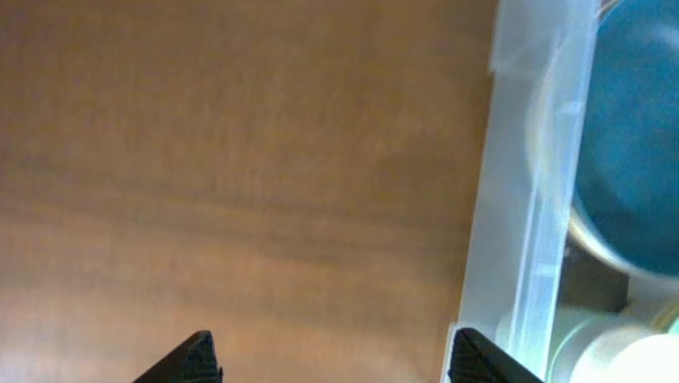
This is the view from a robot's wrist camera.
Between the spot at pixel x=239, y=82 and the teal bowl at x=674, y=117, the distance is 341 millimetres.
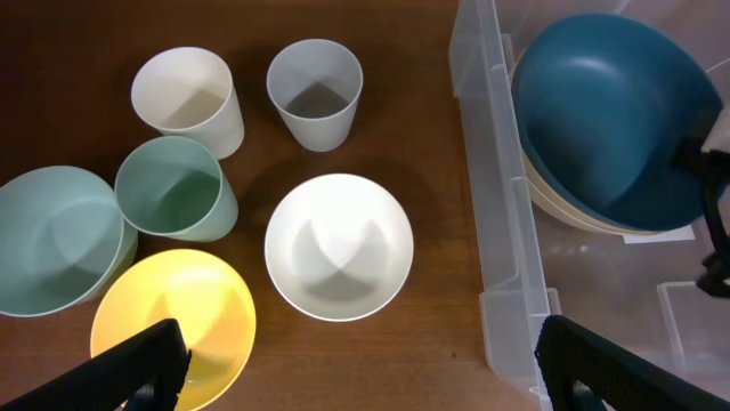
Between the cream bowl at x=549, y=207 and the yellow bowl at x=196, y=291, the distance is 319 millimetres.
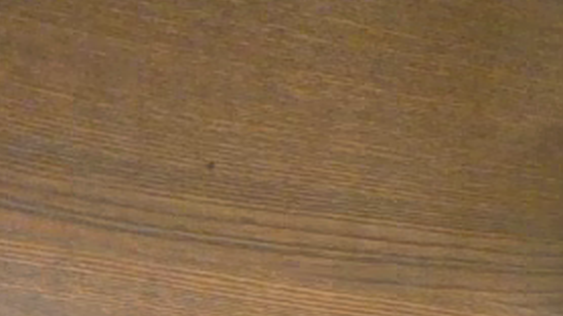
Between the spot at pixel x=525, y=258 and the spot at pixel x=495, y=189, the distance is 39 millimetres.
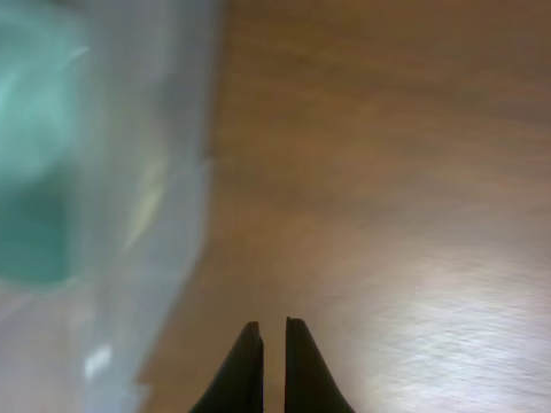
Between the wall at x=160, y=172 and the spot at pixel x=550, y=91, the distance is 208 millimetres.
